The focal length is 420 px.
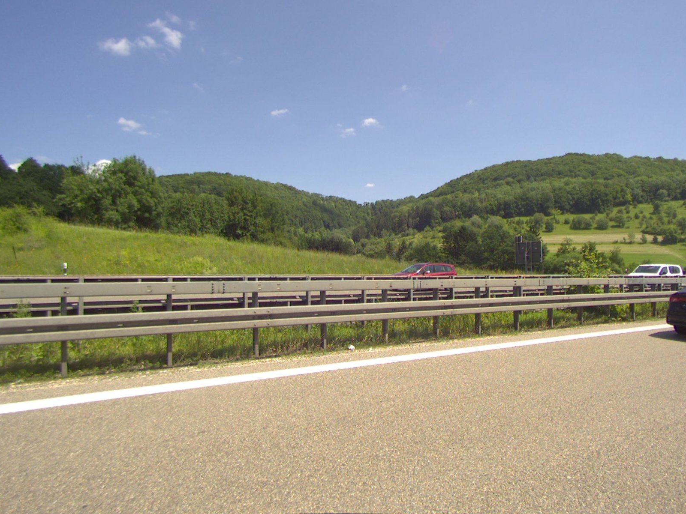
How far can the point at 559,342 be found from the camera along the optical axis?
773 cm

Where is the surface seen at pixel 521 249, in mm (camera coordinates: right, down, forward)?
(17668, -675, 41883)

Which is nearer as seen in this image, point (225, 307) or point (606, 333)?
point (225, 307)

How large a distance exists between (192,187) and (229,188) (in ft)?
19.5

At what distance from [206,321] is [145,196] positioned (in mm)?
49090

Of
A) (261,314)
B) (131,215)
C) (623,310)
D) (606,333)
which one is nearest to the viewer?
(261,314)

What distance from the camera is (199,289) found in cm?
648

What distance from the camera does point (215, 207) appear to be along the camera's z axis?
5934 centimetres

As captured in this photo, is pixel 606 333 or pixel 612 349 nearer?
pixel 612 349

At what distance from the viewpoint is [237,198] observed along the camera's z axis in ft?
208

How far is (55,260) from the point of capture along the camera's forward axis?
23521 mm

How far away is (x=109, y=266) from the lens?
82.2 ft

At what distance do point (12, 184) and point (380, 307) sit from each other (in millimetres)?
96697

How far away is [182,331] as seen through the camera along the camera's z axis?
6804mm

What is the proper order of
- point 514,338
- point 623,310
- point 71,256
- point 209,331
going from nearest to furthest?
point 209,331 → point 514,338 → point 623,310 → point 71,256

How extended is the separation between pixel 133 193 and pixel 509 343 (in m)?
51.4

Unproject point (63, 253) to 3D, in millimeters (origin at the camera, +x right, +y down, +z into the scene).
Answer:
(-16842, -215, 25478)

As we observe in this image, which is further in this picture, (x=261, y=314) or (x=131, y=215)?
(x=131, y=215)

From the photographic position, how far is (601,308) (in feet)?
40.8

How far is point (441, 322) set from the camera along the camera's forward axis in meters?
9.33

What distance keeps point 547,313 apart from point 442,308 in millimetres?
4107

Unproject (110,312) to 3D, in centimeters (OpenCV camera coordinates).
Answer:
(-314, 71, 571)

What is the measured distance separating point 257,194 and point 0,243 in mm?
41197
